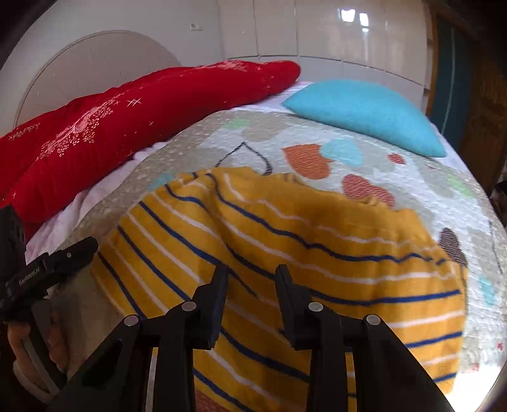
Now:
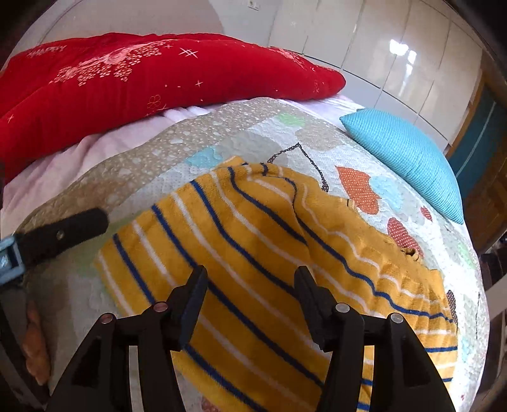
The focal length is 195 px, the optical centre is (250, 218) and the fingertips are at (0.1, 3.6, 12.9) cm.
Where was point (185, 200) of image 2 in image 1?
[136, 216]
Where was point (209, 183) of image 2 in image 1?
[150, 199]
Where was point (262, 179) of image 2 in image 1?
[192, 183]
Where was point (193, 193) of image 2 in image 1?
[140, 209]
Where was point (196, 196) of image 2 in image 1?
[143, 210]
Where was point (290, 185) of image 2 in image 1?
[211, 179]
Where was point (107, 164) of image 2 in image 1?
[95, 208]
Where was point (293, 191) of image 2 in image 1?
[214, 183]
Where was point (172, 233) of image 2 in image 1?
[131, 241]
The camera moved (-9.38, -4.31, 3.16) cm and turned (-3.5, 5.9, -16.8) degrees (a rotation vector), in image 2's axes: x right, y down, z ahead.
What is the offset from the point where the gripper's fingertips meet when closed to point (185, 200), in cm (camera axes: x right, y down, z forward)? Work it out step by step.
Same point in image 1: (136, 216)
Lens distortion: too large to triangulate
Depth ≈ 15.8 cm
Right of the camera ≈ -5.5 cm
Down from the camera ≈ -1.5 cm
From the fingertips = (right, down, depth) - fingertips = (-5.5, -1.5, 15.8) - (0.1, 3.6, 12.9) = (-5.6, -5.1, 2.9) cm
If I closed now, would that point be between the fingertips? no
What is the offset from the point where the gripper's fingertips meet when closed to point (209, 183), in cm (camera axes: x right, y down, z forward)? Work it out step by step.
Same point in image 1: (150, 199)
Lens distortion: too large to triangulate
Depth ≈ 17.4 cm
Right of the camera = (x - centre x) * depth / focal length = (209 - 250) * 17.4 / 195 = -3.7 cm
Down from the camera = (y - centre y) * depth / focal length = (183 - 218) * 17.4 / 195 = -3.1 cm
From the fingertips = (right, down, depth) - fingertips = (-3.7, -3.1, 17.4) - (0.1, 3.6, 12.9) = (-3.8, -6.7, 4.5) cm
If I closed now, would that point be between the fingertips? no
